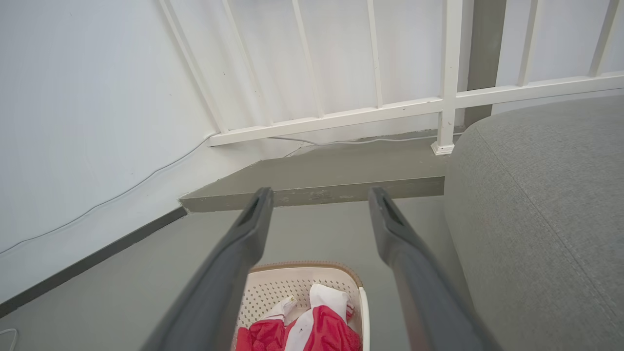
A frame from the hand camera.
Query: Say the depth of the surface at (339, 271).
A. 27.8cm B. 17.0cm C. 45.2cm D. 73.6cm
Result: C
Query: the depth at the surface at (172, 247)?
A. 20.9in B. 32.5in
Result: B
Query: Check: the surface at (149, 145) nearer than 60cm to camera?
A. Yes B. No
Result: B
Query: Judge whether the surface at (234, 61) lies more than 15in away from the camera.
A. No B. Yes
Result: B
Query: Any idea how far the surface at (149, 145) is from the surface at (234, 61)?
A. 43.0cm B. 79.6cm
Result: A
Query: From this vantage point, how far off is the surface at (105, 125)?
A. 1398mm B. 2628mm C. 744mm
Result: C
